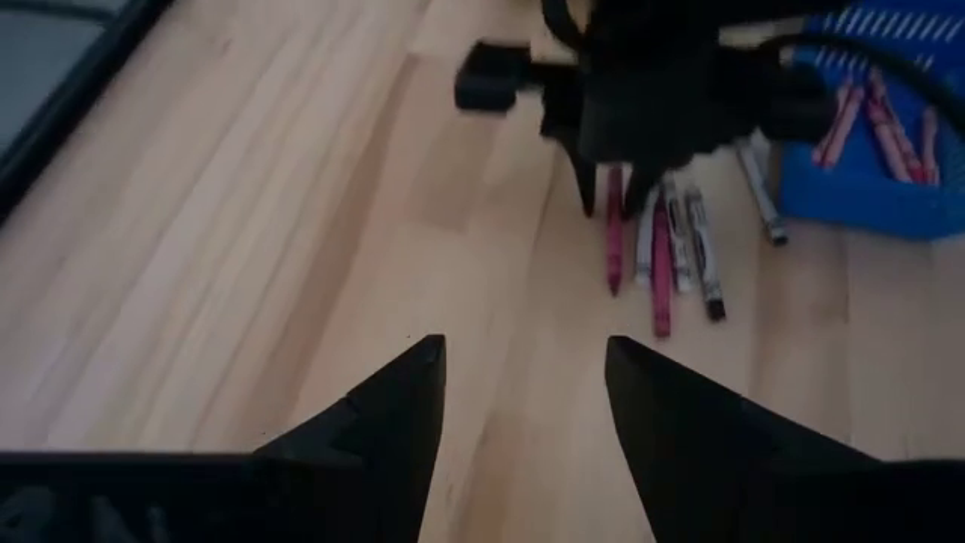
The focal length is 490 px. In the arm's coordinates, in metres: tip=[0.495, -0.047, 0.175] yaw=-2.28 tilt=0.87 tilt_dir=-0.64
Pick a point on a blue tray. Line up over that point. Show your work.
Blue tray: pixel (852, 196)
Going straight down, the gripper lands at: (532, 472)
Gap right in the image ≈ 0.178 m
Gap up in the image ≈ 0.130 m
Image right, in the arm's axes = (cos(yaw), sin(yaw)) = (cos(-2.28), sin(-2.28)) = (-0.651, -0.759)
Image up, in the arm's axes = (-sin(yaw), cos(yaw)) = (0.759, -0.651)
Move = gap right * image right + gap up * image up = 0.178 * (-0.651, -0.759) + 0.130 * (0.759, -0.651) = (-0.017, -0.220) m
New position = tip + move = (0.495, -0.047) + (-0.017, -0.220) = (0.478, -0.267) m
Distance to move = sqrt((-0.017)^2 + (-0.220)^2) = 0.221 m
Lined up before the move (within 0.02 m)? 0.221 >= 0.02, so no
